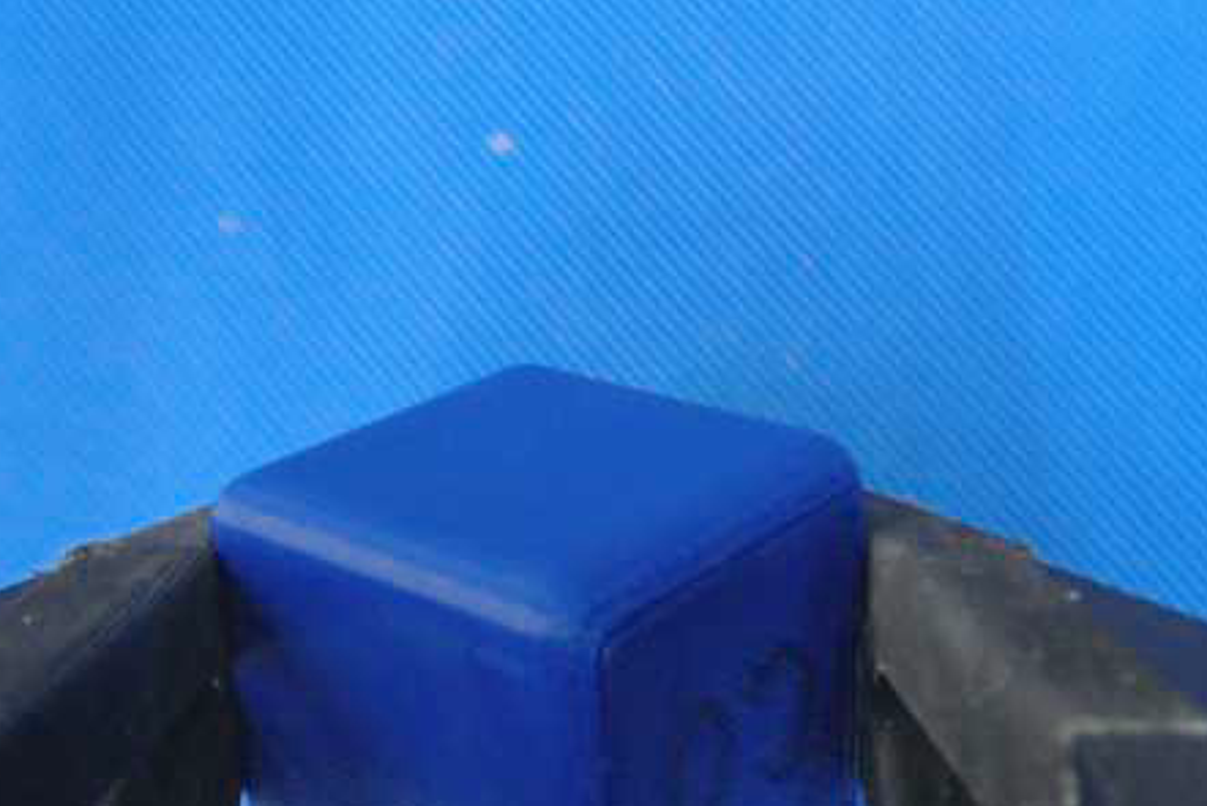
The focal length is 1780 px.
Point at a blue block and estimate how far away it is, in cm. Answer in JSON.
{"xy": [542, 678], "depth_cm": 12.0}
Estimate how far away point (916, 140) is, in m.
0.199
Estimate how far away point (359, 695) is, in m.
0.134
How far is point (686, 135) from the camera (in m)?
0.200
